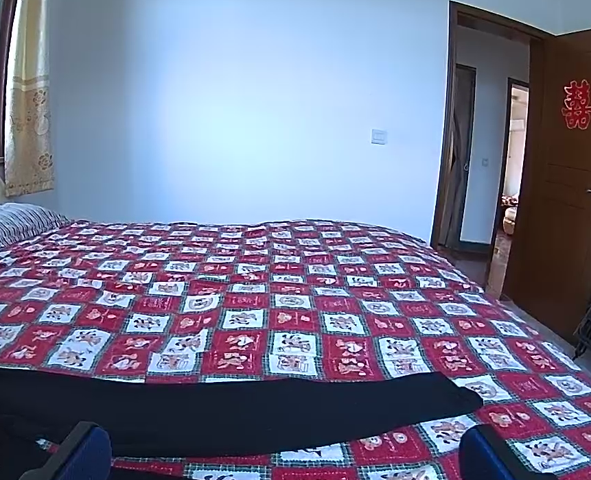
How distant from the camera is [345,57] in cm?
245.0

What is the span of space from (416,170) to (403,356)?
2129 mm

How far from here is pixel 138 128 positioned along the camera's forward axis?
2430 millimetres

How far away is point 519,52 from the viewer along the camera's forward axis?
3.92 metres

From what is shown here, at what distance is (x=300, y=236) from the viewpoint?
1550 millimetres

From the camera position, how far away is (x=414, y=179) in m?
2.65

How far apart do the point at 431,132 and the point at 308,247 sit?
5.367 feet

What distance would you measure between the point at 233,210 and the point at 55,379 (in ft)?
6.90

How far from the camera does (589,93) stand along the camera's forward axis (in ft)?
6.79

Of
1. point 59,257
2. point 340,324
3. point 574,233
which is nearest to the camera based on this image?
point 340,324

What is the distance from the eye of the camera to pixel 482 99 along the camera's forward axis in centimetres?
403.4

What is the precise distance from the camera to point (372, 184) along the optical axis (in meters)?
2.63

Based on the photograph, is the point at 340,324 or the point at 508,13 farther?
the point at 508,13

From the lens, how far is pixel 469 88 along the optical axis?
3.98 metres

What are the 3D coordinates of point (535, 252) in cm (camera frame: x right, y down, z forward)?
(171.8, 3.0, 267.9)

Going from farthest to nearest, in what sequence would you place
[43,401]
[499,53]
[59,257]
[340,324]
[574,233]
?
[499,53], [574,233], [59,257], [340,324], [43,401]

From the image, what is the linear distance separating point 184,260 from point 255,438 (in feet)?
2.50

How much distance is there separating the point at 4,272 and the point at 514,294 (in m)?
3.16

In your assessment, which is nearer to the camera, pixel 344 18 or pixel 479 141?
pixel 344 18

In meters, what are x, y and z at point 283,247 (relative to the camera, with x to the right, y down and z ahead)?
(-0.040, 0.026, 1.389)

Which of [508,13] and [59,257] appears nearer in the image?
[59,257]

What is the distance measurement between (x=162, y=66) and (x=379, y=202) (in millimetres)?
1608

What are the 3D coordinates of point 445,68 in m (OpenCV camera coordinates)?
(0.978, -1.158, 2.498)
